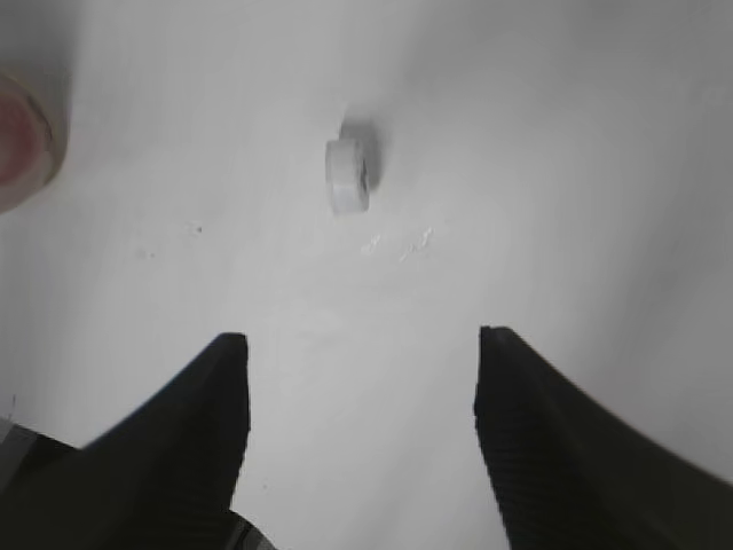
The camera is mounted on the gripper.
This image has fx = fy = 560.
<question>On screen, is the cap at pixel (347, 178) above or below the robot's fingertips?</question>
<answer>Above.</answer>
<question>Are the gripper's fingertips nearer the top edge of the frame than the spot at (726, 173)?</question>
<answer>No.</answer>
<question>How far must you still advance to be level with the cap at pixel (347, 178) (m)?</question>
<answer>0.100 meters.</answer>
